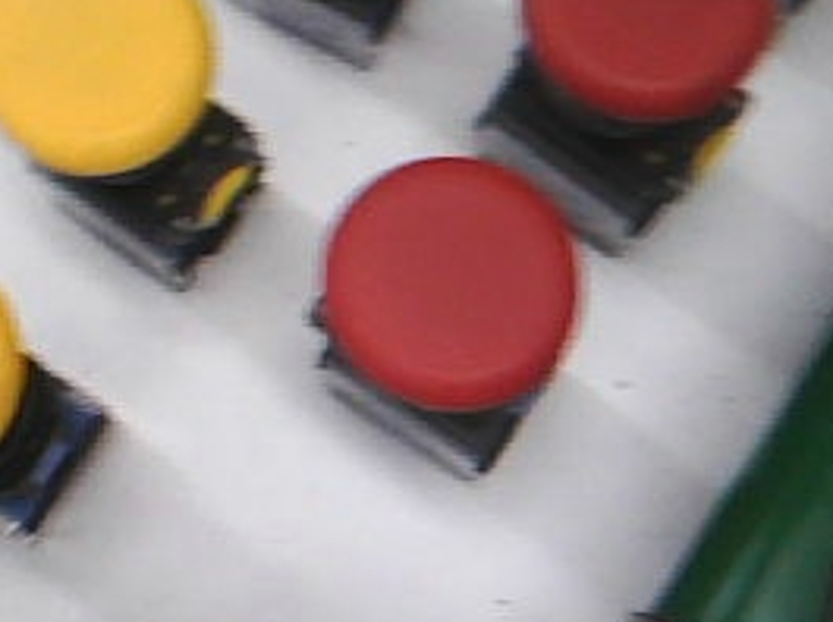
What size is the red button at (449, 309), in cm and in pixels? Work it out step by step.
True size ≈ 3.7 cm
Edges: (449, 158), (449, 409)
Apparent size = 409 − 158 = 251 px
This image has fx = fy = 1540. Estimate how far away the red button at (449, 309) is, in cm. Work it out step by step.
Distance from the camera = focal length × true size / apparent size = 1540 × 3.7 / 251 = 22.7 cm
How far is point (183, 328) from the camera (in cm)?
30.1
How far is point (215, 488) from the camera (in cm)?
29.4
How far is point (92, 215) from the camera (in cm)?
28.2
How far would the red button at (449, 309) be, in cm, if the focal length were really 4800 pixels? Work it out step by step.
Distance from the camera = focal length × true size / apparent size = 4800 × 3.7 / 251 = 70.8 cm
